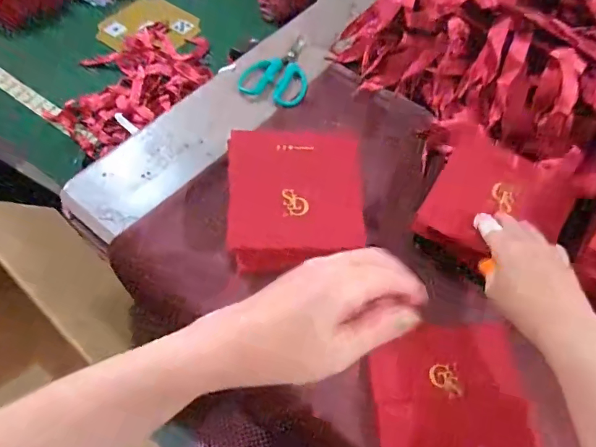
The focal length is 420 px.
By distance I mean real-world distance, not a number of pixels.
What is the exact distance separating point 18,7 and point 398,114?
945mm

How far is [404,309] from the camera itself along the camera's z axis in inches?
9.96

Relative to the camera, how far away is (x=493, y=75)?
50.8 centimetres

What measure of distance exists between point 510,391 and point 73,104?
90.1 centimetres

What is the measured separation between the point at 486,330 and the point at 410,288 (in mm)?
163

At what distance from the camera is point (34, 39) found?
1.023m

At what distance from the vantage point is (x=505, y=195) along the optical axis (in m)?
0.472

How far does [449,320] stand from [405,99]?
0.994 ft

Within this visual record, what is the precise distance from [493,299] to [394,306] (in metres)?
0.182

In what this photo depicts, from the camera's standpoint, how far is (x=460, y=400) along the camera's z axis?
15.24 inches

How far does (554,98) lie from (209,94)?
421mm

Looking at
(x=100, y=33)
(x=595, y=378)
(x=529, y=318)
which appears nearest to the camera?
(x=595, y=378)

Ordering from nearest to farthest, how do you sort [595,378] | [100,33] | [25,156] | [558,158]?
[595,378], [558,158], [25,156], [100,33]

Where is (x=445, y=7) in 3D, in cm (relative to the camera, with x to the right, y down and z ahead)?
(18.1, -26.5, 52.1)

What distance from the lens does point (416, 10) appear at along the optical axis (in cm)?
54.0

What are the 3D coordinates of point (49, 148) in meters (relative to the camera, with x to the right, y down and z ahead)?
(-0.481, -0.146, 0.819)

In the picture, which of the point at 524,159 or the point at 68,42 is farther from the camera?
the point at 68,42

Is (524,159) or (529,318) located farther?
(524,159)

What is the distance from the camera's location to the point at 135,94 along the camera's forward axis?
0.889 meters

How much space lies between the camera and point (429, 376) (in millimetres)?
404

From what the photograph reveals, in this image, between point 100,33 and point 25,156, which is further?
point 100,33

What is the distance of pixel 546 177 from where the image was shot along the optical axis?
1.552 feet

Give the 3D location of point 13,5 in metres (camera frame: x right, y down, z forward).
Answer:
(-0.647, -0.495, 0.962)
